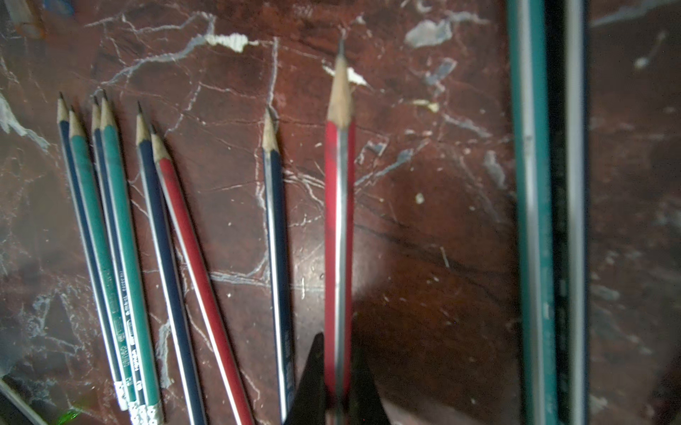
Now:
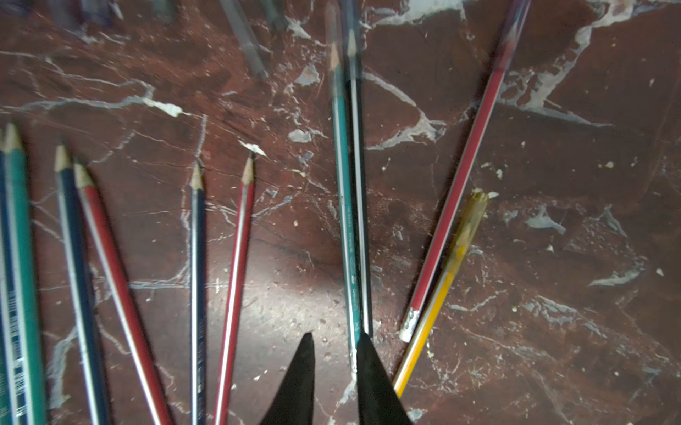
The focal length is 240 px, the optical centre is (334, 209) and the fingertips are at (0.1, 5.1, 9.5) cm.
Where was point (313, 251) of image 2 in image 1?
[454, 248]
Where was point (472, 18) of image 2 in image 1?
out of view
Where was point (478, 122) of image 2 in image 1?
out of view
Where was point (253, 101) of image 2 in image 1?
out of view
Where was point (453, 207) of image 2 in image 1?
out of view
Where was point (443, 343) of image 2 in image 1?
out of view
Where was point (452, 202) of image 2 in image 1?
out of view
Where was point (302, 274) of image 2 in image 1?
[432, 286]
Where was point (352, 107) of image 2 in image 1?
out of view
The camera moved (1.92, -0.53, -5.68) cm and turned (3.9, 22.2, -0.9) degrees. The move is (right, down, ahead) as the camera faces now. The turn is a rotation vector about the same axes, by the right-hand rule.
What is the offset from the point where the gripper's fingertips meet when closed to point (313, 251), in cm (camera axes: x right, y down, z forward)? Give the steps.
Same point in image 1: (454, 248)
Lens distortion: small
Without the rotation = (454, 248) rotated by (-3.9, -22.2, 0.9) degrees = (352, 261)
Disparity in x = 352 - 313 = 39 px
Pixels from centre = 352 - 334 = 18 px
Depth = (focal length × move right - pixels from centre × move ahead) / disparity = (240 × 1.92 - 18 × (-5.68)) / 39 = (460.8 - (-102.24)) / 39 = 563.04 / 39 = 14.4 cm
Right of the camera = (x - centre x) × depth / focal length = (313 - 334) × 14.4 / 240 = -1.3 cm
Down from the camera = (y - centre y) × depth / focal length = (251 - 209) × 14.4 / 240 = 2.5 cm
Offset = (right, down, depth) - fingertips = (-1.3, 2.5, 14.4) - (0.1, 5.1, 9.5) = (-1.4, -2.6, 4.9) cm
Between the fingers? no
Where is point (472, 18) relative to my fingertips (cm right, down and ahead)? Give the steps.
Same point in image 1: out of view, so can't triangulate
Depth by eye ≈ 13.8 cm
Right of the camera ≈ 8.0 cm
Down from the camera ≈ -10.3 cm
Offset = (right, down, depth) - fingertips = (8.0, -10.3, 13.8) - (0.1, 5.1, 9.5) = (7.9, -15.4, 4.3) cm
Between the fingers? no
